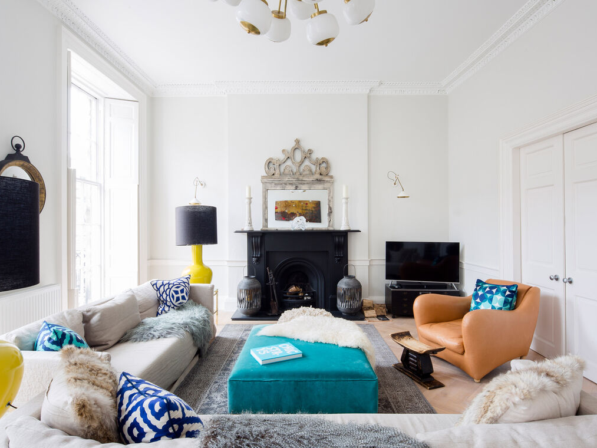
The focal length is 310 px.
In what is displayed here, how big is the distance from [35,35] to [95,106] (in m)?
1.53

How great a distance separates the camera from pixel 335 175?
458cm

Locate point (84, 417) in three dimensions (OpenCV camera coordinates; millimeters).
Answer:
(-608, 550, 868)

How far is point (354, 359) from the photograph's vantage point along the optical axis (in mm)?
2015

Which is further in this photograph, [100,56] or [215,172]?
[215,172]

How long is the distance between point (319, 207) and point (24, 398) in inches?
144

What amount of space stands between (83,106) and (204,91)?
1591mm

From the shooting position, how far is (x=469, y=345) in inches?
95.5

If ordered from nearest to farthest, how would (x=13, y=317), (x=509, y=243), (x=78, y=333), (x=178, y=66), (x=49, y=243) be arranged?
(x=78, y=333)
(x=13, y=317)
(x=49, y=243)
(x=509, y=243)
(x=178, y=66)

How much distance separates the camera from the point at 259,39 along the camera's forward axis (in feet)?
11.3

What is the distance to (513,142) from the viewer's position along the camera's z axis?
129 inches

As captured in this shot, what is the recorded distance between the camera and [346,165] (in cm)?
457

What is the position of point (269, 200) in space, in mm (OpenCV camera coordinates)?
(-440, -357, 4563)

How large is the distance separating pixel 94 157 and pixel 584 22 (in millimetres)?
5351

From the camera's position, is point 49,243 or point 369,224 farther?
point 369,224

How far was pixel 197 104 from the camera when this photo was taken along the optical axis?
4.65m

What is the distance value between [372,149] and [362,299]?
2262mm

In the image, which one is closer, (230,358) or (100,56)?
(230,358)

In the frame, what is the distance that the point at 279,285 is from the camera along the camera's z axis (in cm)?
454

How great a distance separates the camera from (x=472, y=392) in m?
2.32

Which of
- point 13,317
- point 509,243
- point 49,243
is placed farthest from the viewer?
point 509,243

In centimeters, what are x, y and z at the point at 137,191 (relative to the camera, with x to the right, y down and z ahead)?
(-226, -46, 428)

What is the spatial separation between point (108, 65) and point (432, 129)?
446cm
